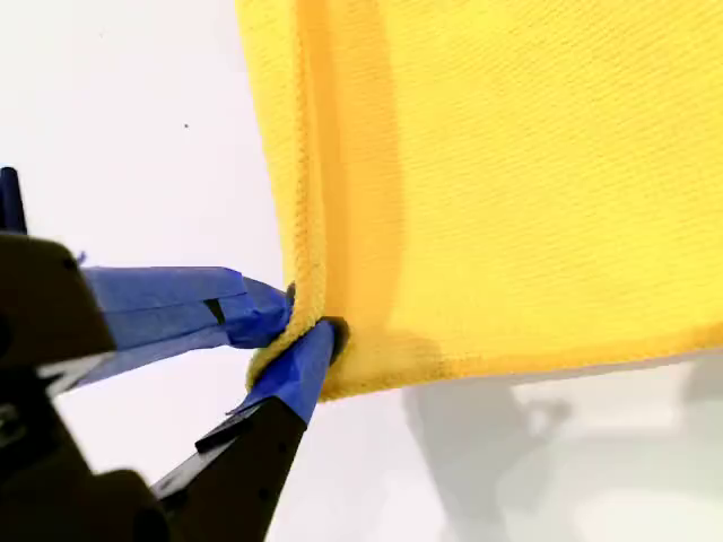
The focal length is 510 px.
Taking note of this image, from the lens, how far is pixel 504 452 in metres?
0.191

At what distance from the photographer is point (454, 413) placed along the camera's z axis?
0.202 meters

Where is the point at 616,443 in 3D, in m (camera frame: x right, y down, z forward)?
(0.082, 0.057, 0.168)

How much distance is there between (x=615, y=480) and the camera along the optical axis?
170mm

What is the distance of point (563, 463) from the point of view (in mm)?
179

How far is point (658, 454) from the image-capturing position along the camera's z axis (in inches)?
6.37

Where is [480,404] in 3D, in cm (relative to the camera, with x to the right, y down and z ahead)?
(4.4, 5.1, 19.5)

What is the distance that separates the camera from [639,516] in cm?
16.6

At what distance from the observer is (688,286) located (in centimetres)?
14.4

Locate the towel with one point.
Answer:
[508, 169]

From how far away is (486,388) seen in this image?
7.62 inches
